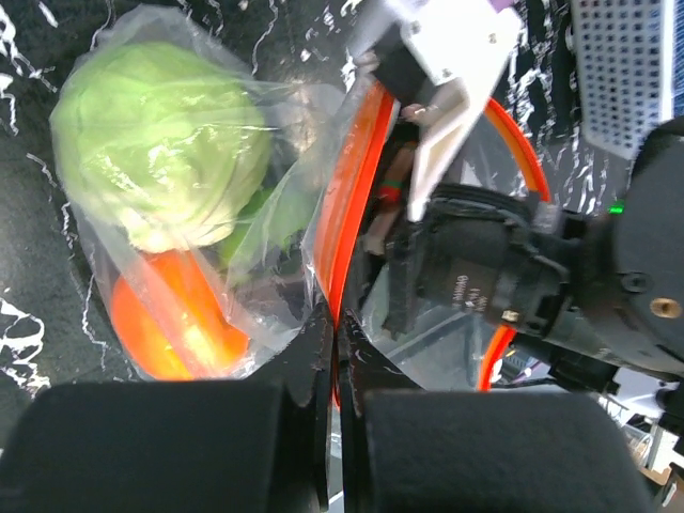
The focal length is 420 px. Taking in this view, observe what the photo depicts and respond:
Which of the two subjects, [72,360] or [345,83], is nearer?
[72,360]

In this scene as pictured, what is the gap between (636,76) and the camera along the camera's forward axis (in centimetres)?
38.4

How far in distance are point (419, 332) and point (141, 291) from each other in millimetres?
291

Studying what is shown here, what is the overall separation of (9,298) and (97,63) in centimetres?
13.8

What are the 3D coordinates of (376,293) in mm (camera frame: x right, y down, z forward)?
(14, 14, 182)

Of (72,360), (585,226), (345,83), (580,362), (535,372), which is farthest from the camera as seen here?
(535,372)

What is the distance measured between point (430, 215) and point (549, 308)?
60 millimetres

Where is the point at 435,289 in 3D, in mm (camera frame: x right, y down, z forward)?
(40, 12, 181)

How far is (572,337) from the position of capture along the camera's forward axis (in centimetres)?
16.6

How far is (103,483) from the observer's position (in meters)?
0.030

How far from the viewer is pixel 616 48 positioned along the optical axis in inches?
15.19

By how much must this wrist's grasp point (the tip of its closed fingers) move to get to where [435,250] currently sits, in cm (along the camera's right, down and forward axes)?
(4.1, -2.3, 2.6)

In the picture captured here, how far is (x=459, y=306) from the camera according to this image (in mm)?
180

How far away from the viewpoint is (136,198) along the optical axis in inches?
7.87

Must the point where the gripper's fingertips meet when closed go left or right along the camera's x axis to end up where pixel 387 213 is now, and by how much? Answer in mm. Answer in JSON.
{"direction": "right", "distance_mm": 19}

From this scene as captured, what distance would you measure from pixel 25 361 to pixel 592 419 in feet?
0.979

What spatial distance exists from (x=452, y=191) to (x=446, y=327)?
31.1 centimetres

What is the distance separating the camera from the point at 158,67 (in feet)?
0.648

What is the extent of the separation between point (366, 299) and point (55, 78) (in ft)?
0.637

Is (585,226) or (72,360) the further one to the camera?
(72,360)

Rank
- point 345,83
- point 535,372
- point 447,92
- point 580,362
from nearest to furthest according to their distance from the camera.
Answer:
point 447,92
point 345,83
point 580,362
point 535,372

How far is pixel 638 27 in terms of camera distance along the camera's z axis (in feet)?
1.180

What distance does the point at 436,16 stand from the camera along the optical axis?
0.117m

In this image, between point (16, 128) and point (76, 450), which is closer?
point (76, 450)

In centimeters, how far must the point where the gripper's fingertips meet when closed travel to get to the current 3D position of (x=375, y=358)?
5.1

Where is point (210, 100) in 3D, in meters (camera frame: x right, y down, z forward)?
(-0.066, -0.079, 0.206)

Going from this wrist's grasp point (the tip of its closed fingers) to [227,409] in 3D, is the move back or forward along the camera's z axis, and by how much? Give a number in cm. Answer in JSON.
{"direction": "back", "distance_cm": 10.9}
